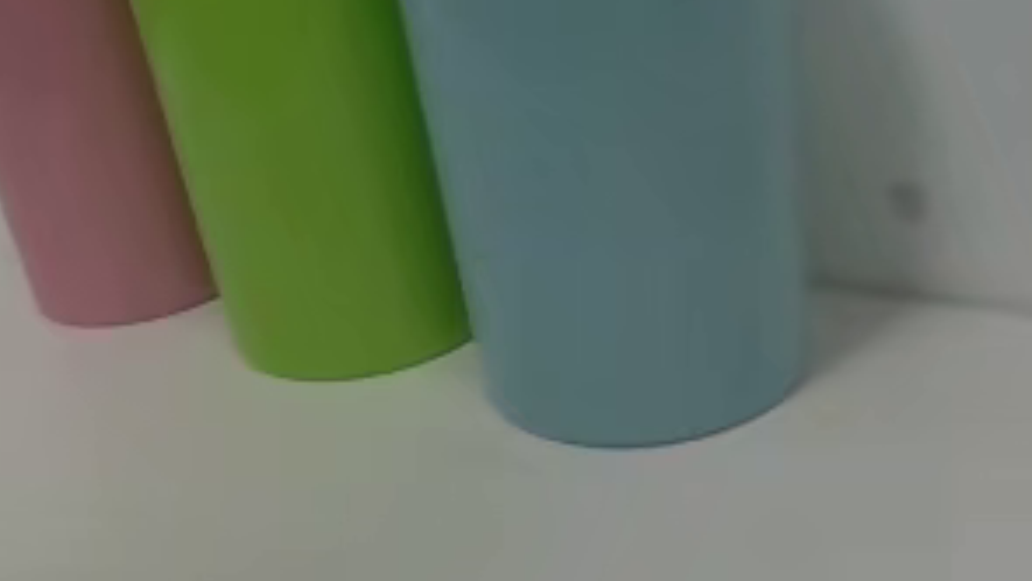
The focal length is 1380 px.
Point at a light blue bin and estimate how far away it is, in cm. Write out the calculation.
Position in the image: (606, 85)
Edge pixels: (443, 181), (792, 105)
Apparent span = √((792 - 443)² + (181 - 105)²) = 357 px
True span ≈ 14.3 cm
Depth = focal length · true span / apparent span = 1380 · 14.3 / 357 = 55.3 cm
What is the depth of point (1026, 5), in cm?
55.4
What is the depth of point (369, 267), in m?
0.648
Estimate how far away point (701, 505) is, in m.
0.528
